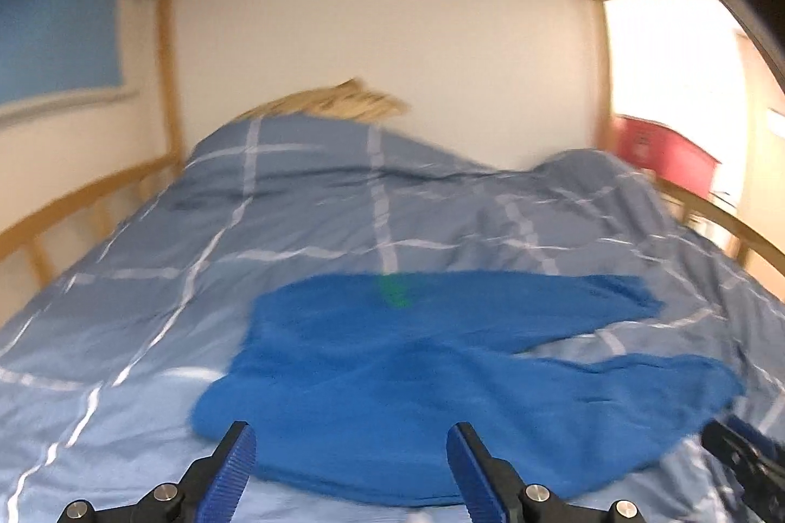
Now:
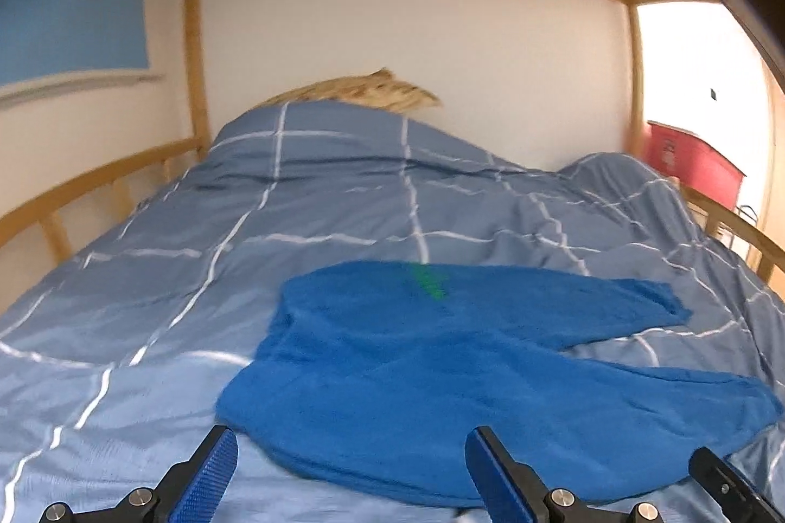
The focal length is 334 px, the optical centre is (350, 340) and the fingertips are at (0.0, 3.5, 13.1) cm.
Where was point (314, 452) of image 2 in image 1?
[277, 459]
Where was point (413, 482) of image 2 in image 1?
[368, 484]
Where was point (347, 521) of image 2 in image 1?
[306, 518]
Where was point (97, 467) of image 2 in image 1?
[90, 479]
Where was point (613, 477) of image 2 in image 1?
[566, 470]
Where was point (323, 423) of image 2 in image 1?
[287, 431]
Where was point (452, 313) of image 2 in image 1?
[415, 321]
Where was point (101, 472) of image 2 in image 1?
[93, 483]
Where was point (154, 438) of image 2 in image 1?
[139, 450]
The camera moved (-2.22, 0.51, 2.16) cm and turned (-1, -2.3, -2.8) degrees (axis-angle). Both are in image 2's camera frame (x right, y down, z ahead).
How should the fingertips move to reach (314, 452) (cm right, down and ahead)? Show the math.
Match in image 1: (277, 459)
Lens distortion: too large to triangulate
Estimated depth ≈ 20.0 cm
Right of the camera ≈ -2.3 cm
Down from the camera ≈ 7.0 cm
Offset = (right, down, depth) − fingertips = (-2.3, 7.0, 20.0) − (0.0, 3.5, 13.1) = (-2.3, 3.5, 6.9) cm
Would closing now pinch that exact spot? no
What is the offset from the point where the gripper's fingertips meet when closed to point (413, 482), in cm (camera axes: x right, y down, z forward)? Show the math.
Match in image 1: (368, 484)
Lens distortion: too large to triangulate
Estimated depth ≈ 18.6 cm
Right of the camera ≈ 3.8 cm
Down from the camera ≈ 8.5 cm
Offset = (right, down, depth) − fingertips = (3.8, 8.5, 18.6) − (0.0, 3.5, 13.1) = (3.8, 5.0, 5.5) cm
Would closing now pinch that exact spot? no
